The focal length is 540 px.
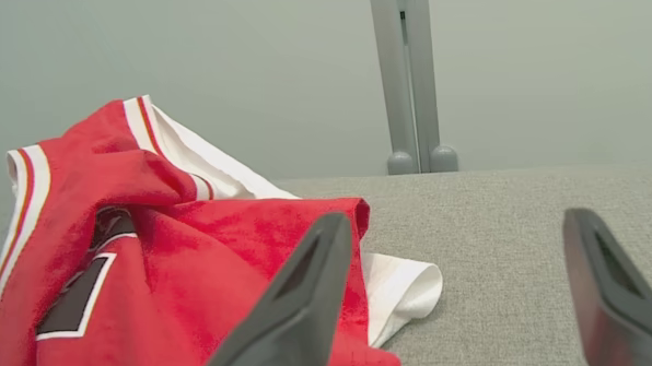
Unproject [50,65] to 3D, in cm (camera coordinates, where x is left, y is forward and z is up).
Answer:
(34.0, 75.7, 14.9)

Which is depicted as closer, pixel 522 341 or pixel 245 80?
pixel 522 341

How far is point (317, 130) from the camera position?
740 millimetres

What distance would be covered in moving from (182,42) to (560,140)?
0.499m

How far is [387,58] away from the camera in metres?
0.669

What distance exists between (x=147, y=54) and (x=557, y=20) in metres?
0.506

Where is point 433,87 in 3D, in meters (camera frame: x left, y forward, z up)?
(-0.138, 0.680, 0.122)

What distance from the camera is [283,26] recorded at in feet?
2.230

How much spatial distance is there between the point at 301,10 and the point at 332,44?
5.3 centimetres

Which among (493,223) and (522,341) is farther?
(493,223)

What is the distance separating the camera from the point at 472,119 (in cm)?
69.1

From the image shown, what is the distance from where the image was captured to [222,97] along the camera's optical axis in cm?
74.2

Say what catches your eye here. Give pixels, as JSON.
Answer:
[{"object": "garment", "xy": [175, 307]}]

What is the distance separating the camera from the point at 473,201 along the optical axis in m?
0.385

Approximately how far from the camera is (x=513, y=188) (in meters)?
0.391

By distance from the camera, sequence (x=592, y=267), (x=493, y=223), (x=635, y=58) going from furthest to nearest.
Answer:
1. (x=635, y=58)
2. (x=493, y=223)
3. (x=592, y=267)

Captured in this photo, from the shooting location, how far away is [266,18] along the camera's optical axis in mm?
678

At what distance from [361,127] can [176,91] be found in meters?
0.241
